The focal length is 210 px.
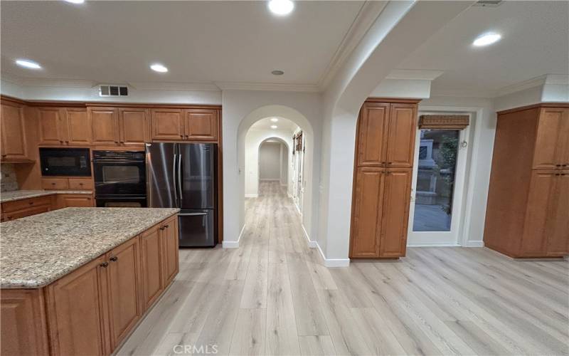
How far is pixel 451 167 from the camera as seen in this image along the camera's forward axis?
3729 millimetres

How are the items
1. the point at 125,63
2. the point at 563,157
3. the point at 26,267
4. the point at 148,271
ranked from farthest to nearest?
the point at 563,157
the point at 125,63
the point at 148,271
the point at 26,267

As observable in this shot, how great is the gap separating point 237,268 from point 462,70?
3.93 metres

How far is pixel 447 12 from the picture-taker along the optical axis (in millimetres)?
1195

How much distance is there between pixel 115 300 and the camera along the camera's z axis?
58.5 inches

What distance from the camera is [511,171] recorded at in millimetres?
3307

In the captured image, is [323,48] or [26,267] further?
[323,48]

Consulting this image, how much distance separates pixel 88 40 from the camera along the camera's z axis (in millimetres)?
2047

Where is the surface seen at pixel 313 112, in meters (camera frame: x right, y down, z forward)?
(0.46, -1.05, 3.32)

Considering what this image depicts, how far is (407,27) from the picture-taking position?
1.34 meters

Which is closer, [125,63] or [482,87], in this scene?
[125,63]

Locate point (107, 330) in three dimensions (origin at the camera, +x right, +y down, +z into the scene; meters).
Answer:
(-1.21, 1.03, 1.41)

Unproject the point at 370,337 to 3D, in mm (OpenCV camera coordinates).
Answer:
(737, 1355, 1769)

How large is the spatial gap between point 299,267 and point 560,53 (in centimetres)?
379

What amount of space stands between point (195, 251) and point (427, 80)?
4238mm

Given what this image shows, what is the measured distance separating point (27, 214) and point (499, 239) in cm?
727

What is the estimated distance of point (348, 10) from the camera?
1.58 m

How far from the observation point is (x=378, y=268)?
2932 mm

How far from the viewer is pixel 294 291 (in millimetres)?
2357

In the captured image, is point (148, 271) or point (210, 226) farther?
point (210, 226)

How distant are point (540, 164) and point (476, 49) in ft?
7.49

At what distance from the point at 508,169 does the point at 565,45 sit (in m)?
1.94

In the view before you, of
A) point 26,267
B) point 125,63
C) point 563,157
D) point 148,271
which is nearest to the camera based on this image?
point 26,267
